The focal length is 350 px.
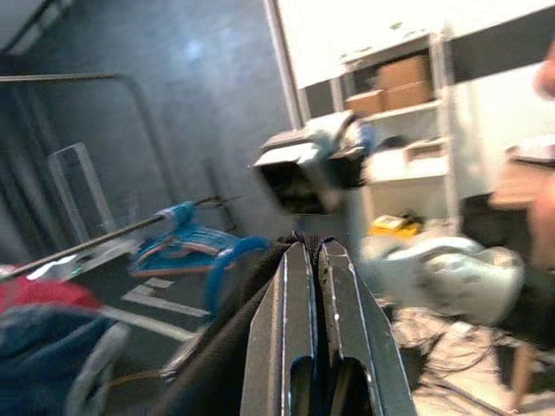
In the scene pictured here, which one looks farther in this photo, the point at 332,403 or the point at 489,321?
the point at 489,321

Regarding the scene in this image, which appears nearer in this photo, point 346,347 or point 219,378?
point 346,347

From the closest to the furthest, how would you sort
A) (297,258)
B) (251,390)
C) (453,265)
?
(251,390)
(297,258)
(453,265)

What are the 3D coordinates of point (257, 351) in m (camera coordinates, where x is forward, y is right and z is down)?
(0.066, -0.004, 0.027)

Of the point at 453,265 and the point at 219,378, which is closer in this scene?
the point at 219,378

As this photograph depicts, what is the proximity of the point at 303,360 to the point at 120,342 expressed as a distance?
0.721 m

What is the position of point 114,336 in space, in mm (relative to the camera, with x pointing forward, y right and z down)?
(664, -315, 244)

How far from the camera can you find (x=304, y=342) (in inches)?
2.57

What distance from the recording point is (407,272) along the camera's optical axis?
265 millimetres

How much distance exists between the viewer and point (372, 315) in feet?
0.238

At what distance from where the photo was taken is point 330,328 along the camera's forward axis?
69mm

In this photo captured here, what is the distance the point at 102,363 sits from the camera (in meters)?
0.658

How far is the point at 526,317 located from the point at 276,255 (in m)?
0.242

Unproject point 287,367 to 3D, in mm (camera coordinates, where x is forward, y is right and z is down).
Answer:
(61, 1, 28)

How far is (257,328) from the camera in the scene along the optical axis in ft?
0.231

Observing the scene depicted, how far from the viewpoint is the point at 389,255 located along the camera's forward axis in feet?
0.892

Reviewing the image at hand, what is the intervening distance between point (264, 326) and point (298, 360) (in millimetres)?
10

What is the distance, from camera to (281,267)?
3.38 inches

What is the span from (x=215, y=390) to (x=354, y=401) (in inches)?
1.76

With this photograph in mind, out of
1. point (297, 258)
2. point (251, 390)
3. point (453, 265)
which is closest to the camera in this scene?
point (251, 390)

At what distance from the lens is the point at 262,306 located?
2.96 inches
